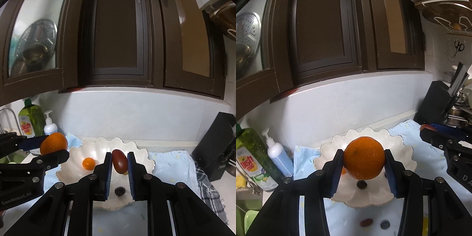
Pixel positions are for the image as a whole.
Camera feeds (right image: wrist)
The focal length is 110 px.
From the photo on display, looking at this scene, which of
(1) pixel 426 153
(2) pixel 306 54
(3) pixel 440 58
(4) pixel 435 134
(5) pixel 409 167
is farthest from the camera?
(3) pixel 440 58

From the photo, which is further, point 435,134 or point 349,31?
point 349,31

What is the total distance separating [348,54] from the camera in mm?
444

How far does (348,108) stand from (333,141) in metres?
0.127

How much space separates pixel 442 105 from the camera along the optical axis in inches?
13.04

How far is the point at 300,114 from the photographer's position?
1.066ft

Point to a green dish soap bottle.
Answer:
(250, 154)

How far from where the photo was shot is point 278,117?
296mm

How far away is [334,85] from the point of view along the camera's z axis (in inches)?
13.10

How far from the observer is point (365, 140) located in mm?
110

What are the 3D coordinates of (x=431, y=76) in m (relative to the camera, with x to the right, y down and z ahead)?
(0.436, -0.245, 0.493)

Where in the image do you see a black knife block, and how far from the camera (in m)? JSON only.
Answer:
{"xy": [433, 103], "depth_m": 0.372}

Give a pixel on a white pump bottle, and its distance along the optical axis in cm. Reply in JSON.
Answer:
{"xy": [275, 154], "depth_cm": 26.1}

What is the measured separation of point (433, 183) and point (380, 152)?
6.0 centimetres

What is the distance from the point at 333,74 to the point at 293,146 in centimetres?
31.2

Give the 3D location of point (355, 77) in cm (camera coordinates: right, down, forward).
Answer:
(0.5, -14.1, 36.9)

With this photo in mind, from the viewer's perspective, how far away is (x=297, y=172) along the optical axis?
32.1 cm

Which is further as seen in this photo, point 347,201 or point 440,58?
point 440,58

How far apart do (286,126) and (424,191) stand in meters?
0.378

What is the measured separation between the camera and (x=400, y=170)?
0.078m
